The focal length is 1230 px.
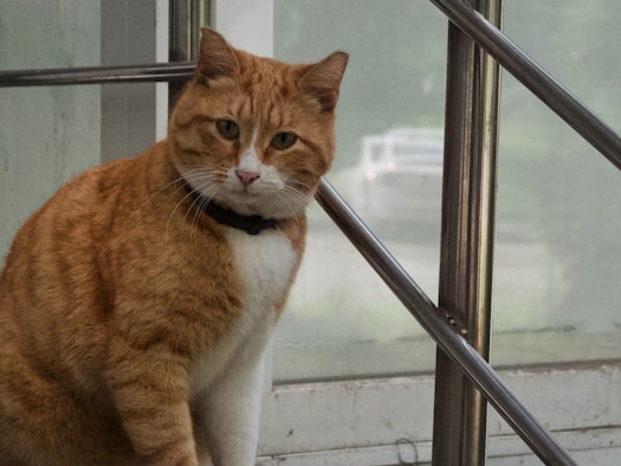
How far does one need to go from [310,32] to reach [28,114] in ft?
1.83

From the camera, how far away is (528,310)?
9.01 ft

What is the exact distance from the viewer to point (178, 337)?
126 cm

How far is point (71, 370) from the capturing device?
131cm

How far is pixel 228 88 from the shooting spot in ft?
4.30

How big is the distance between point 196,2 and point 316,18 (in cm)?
81

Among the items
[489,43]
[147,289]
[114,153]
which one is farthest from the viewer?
[114,153]

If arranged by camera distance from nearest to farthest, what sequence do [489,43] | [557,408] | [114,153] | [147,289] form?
1. [489,43]
2. [147,289]
3. [114,153]
4. [557,408]

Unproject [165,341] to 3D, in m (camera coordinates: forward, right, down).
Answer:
(1.26, -0.15, 0.11)

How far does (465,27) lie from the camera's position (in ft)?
3.40

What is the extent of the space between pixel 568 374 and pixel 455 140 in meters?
1.67

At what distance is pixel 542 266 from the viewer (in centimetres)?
275

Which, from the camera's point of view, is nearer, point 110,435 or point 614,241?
point 110,435

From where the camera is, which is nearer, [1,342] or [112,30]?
[1,342]

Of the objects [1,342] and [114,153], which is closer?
[1,342]

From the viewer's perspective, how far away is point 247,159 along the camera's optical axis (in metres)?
1.25

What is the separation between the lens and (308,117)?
132 centimetres

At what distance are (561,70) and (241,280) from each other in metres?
1.64

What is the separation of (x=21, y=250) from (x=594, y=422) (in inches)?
64.8

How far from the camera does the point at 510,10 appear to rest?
2625mm

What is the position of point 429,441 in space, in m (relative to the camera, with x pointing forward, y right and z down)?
(2.50, 0.24, 0.43)

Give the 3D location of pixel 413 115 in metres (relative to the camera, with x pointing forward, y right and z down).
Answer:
(2.50, 0.21, -0.24)

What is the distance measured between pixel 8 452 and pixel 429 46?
4.66 feet
